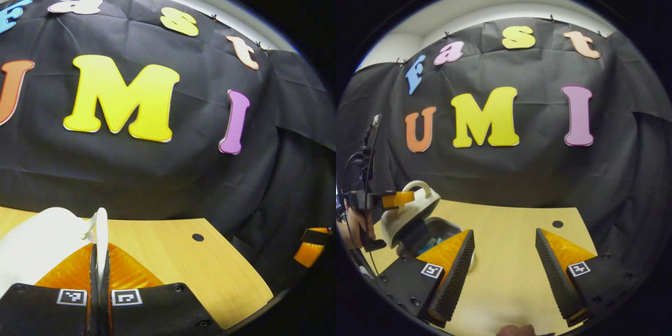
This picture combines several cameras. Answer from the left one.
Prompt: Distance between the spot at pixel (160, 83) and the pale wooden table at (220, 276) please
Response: about 70.0 cm

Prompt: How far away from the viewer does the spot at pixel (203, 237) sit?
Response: about 59.4 cm

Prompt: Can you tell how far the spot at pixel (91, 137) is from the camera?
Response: about 42.8 cm

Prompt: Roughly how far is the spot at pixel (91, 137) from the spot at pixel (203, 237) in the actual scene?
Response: about 57.1 cm

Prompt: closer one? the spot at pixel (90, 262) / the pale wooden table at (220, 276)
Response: the spot at pixel (90, 262)

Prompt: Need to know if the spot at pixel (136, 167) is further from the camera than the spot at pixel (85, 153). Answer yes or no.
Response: yes

